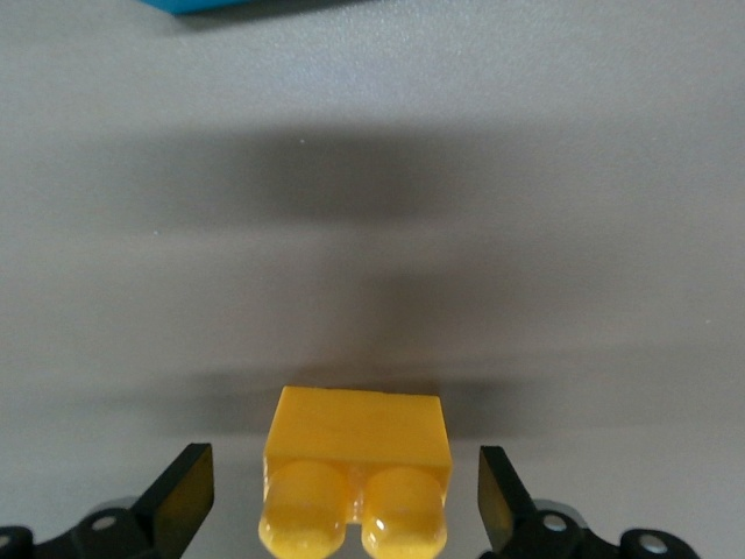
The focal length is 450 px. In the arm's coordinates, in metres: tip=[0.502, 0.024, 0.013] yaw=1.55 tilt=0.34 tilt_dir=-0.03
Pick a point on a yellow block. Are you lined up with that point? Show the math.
Yellow block: at (355, 472)
Going straight down, the gripper lands at: (347, 455)
Error right in the image ≈ 0.004 m
Error up in the image ≈ 0.009 m (as if seen from straight overhead; perspective puts the point's pixel below the landing spot)
Image right, in the arm's axes = (cos(yaw), sin(yaw)) = (cos(1.55), sin(1.55)) = (0.021, 1.000)
Image up, in the arm's axes = (-sin(yaw), cos(yaw)) = (-1.000, 0.021)
Move = error right * image right + error up * image up = 0.004 * (0.021, 1.000) + 0.009 * (-1.000, 0.021) = (-0.009, 0.004) m
New position = tip + move = (0.502, 0.024) + (-0.009, 0.004) = (0.493, 0.028) m
Distance to move = sqrt((-0.009)^2 + 0.004^2) = 0.010 m
Lined up (within 0.02 m)? 0.010 < 0.02, so yes
